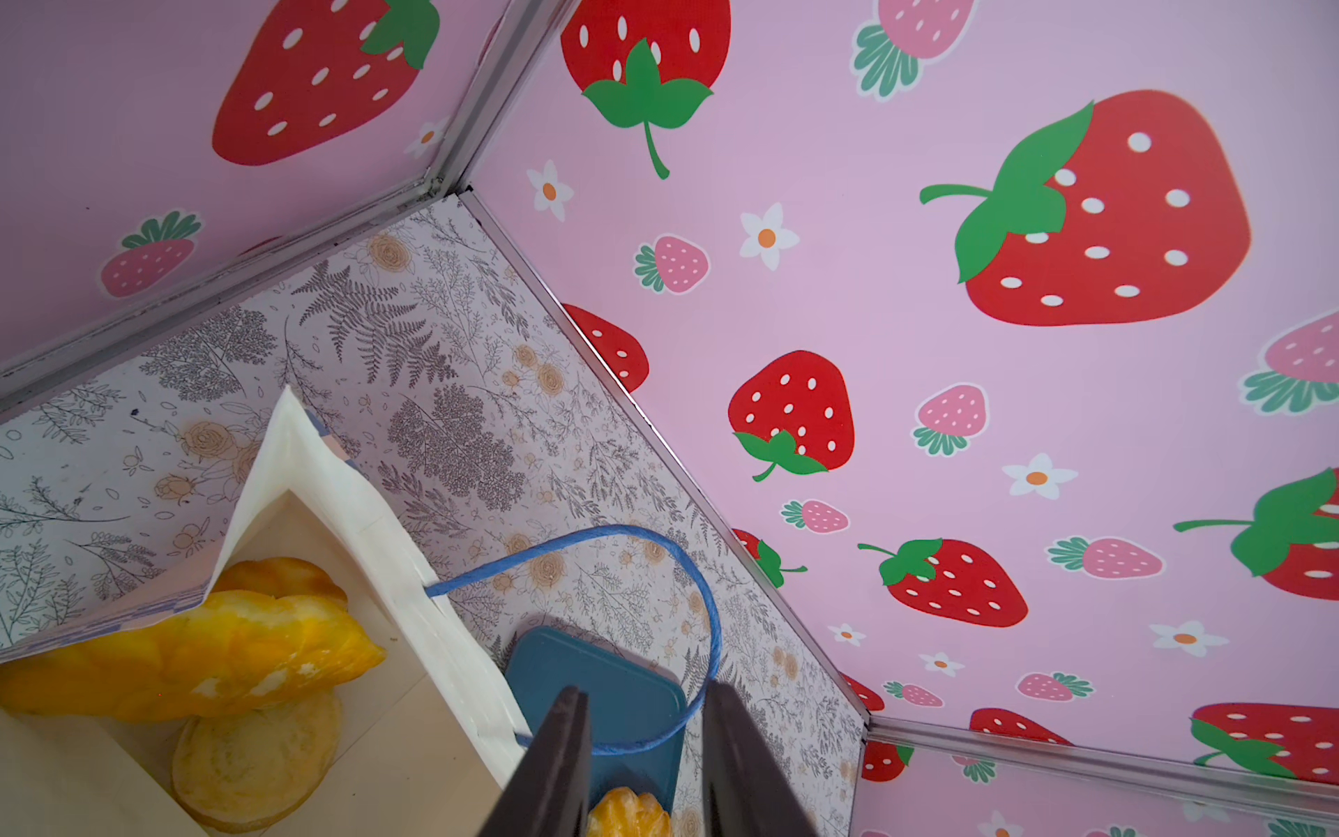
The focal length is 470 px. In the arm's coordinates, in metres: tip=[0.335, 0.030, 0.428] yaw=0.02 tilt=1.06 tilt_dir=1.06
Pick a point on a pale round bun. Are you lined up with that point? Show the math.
Pale round bun: pixel (253, 759)
Going straight down, the gripper lands at: (339, 657)
Offset right in the picture ≈ -0.028 m
Offset up in the picture ≈ -0.056 m
Picture right, in the arm's axes = (cos(yaw), sin(yaw)) = (cos(0.02), sin(0.02)) = (1.000, 0.020)
Picture up, in the arm's axes = (-sin(yaw), cos(yaw)) = (-0.020, 1.000)
Move = offset right × picture right + offset up × picture up = -0.028 × (1.000, 0.020) + (-0.056) × (-0.020, 1.000) = (-0.027, -0.057) m
Target = tip + move = (0.335, 0.030) + (-0.027, -0.057) = (0.308, -0.027) m
Distance to move = √((-0.027)² + (-0.057)²) = 0.063 m
Lined up (within 0.02 m)? 0.063 ≥ 0.02, so no
